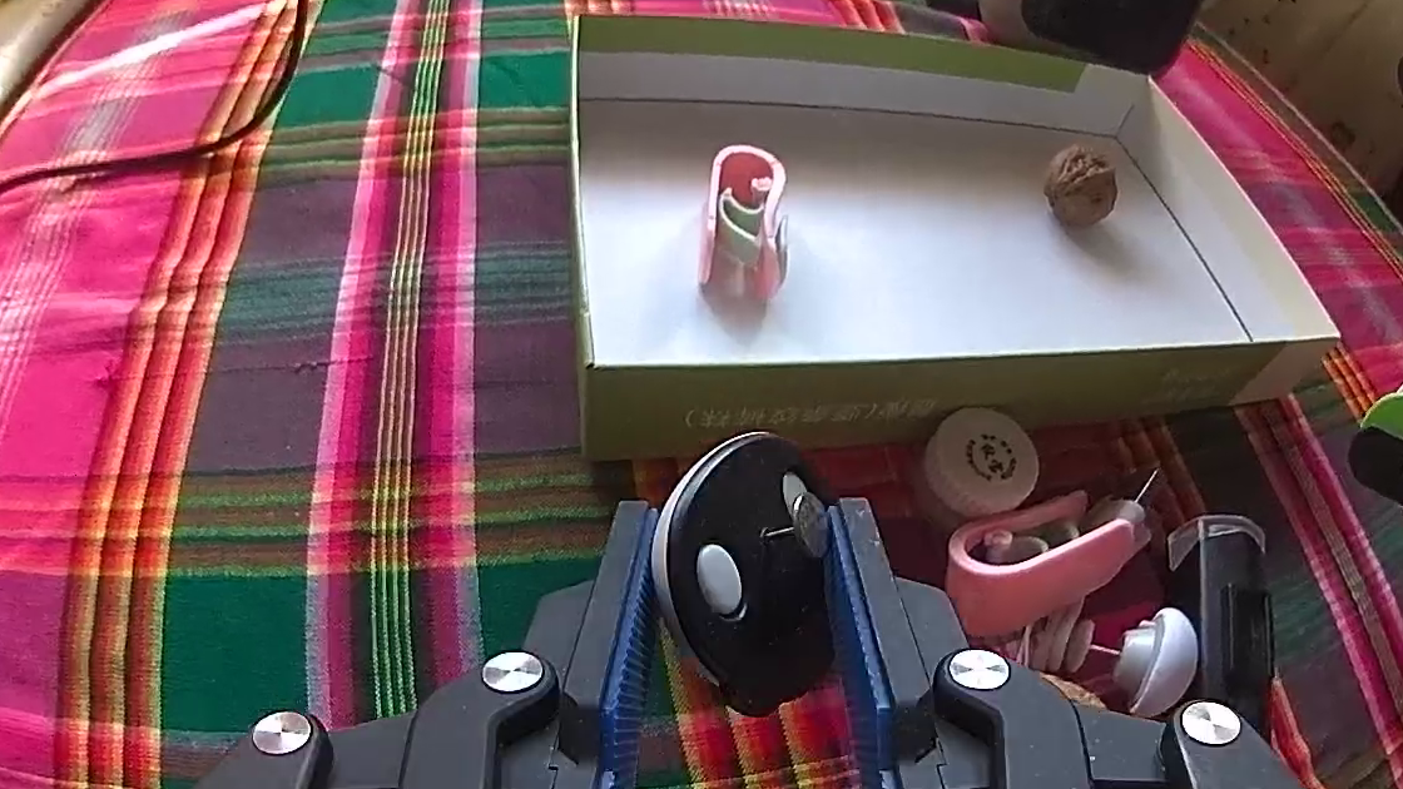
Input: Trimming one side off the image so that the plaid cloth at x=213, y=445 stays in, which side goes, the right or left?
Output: right
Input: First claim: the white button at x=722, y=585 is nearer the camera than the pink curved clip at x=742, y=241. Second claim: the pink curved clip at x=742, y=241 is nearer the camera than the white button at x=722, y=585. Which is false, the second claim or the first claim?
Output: the second claim
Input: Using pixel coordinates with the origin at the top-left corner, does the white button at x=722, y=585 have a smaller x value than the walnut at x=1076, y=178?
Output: yes
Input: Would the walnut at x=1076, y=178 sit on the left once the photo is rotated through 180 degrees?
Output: yes
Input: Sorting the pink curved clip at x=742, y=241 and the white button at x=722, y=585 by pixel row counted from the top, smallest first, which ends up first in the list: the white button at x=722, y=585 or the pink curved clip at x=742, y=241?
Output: the pink curved clip
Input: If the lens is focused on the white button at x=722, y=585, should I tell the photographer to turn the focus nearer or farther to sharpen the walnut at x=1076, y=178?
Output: farther
